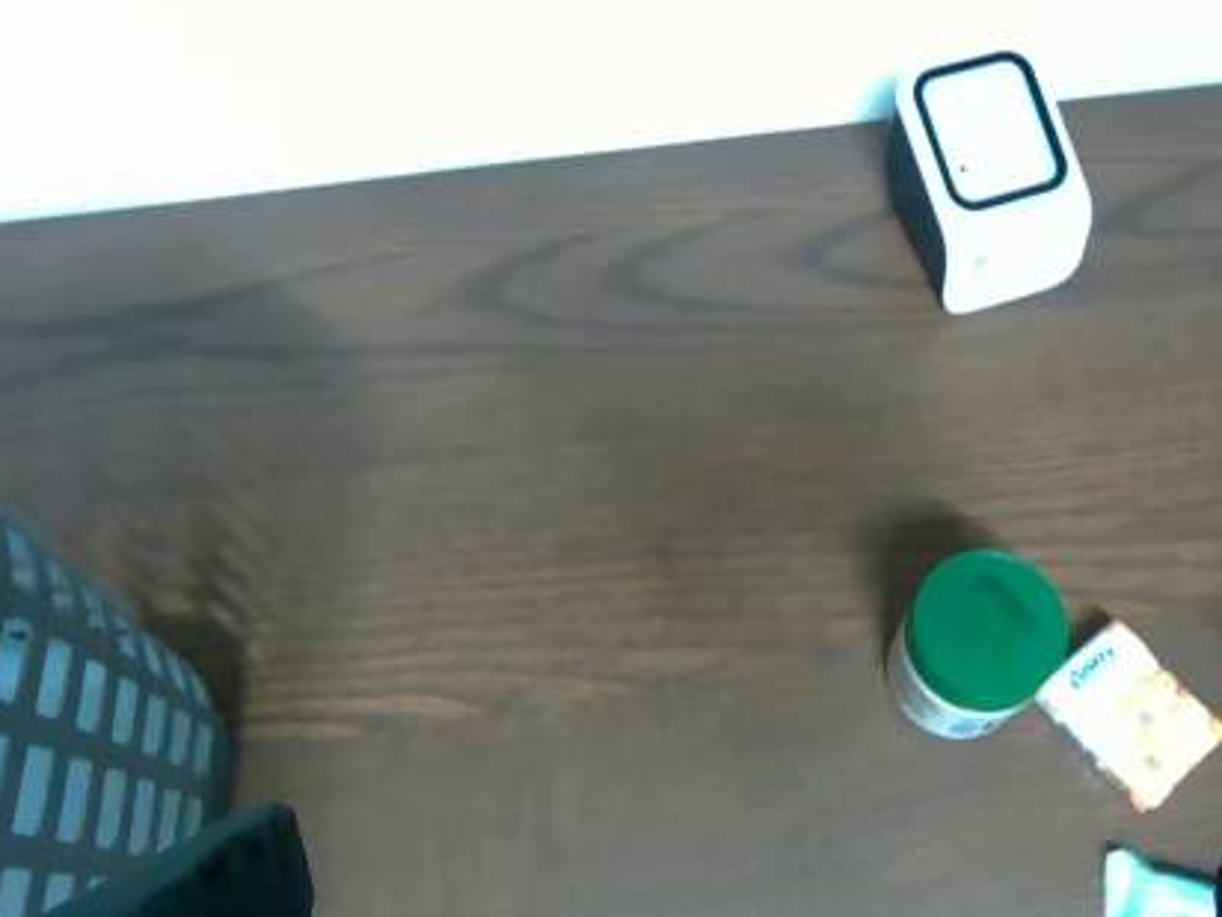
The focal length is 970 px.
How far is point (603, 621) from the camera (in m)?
0.494
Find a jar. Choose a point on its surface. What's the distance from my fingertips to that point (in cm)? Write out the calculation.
Where the fingertips would meet: pixel (748, 858), depth ≈ 9.5 cm
Jar: pixel (977, 651), depth ≈ 40.6 cm
Forward = object depth - fingertip depth = 40.6 - 9.5 = 31.1 cm
Right of the fingertips ≈ 9.3 cm
Down from the fingertips ≈ 2.3 cm
Straight-line distance = √(forward² + right² + down²) = √(31.1² + 9.3² + 2.3²) = 32.5 cm
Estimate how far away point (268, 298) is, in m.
0.575
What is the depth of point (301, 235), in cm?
59.4
